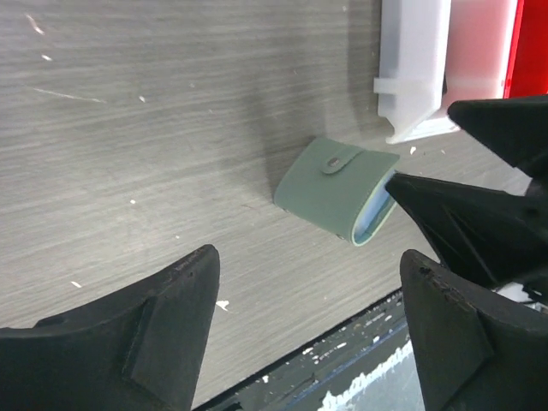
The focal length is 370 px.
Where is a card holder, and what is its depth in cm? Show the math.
Location: (330, 190)
Opposite edges: (320, 227), (361, 147)
Size in pixels = √((361 − 320)² + (227 − 147)²) = 90 px
Physical size ≈ 7.0 cm
Depth = focal length × physical size ÷ size in pixels = 370 × 7.0 ÷ 90 = 28.8 cm
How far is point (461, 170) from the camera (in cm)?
52.7
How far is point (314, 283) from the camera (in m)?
0.41
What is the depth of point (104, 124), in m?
0.24
